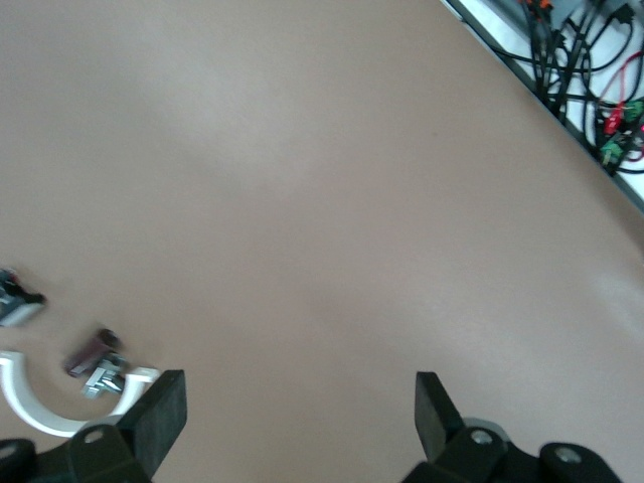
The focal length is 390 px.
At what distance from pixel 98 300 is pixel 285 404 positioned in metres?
0.27

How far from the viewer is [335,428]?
1.652 ft

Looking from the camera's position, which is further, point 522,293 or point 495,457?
point 522,293

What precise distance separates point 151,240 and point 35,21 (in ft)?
0.94

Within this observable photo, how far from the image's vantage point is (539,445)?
51.0 cm

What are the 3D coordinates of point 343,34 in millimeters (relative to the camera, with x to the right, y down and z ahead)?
(22, -252, 463)

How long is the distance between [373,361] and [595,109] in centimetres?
42.2

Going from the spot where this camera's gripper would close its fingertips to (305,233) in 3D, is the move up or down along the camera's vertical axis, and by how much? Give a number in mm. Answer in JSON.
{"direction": "up", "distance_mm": 77}

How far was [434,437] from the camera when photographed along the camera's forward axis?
126 mm

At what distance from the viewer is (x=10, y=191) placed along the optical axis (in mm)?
472

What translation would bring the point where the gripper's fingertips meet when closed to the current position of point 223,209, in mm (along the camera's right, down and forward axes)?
(-114, -106, 314)

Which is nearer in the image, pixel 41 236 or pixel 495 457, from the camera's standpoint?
pixel 495 457

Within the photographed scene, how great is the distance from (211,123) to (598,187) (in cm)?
48.5

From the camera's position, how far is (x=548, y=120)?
1.562ft

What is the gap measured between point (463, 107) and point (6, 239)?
58.4 cm

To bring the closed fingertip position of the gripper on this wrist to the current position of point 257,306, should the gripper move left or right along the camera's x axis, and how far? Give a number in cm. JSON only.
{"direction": "left", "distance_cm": 7.5}

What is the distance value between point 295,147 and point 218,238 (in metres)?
0.15

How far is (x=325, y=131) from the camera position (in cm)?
47.2

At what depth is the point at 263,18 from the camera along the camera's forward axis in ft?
1.51

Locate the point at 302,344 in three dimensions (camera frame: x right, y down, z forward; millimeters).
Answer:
(-29, 125, 494)

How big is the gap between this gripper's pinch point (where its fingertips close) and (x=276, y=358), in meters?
0.34

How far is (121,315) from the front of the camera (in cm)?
48.6

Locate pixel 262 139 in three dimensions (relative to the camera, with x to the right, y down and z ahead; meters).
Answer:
(-0.076, -0.129, 0.472)

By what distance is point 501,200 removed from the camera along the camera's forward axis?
1.585 ft
